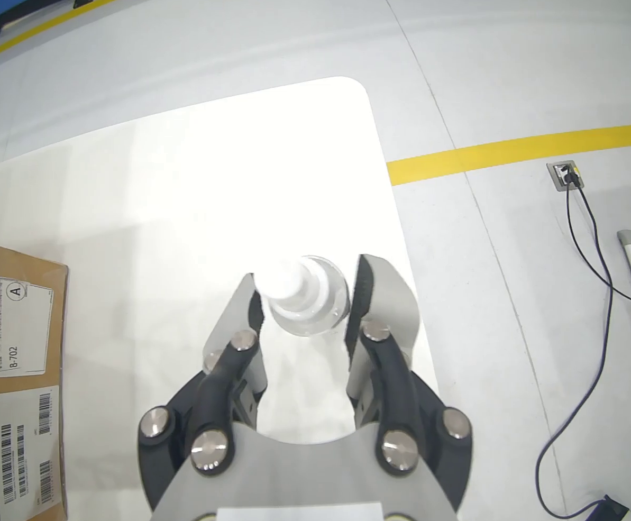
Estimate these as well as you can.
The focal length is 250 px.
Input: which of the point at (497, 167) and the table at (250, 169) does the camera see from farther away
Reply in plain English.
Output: Measured from the camera, the farther of the point at (497, 167) and the table at (250, 169) is the point at (497, 167).
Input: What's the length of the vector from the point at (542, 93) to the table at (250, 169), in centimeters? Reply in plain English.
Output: The vector from the point at (542, 93) to the table at (250, 169) has a length of 143.4 centimeters.
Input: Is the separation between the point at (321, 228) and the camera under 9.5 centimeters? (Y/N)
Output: N.
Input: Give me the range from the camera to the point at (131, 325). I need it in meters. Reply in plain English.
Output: Looking through the camera, the point at (131, 325) is about 0.217 meters away.
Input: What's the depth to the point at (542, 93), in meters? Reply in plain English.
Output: From where the picture was taken, the point at (542, 93) is about 1.023 meters away.
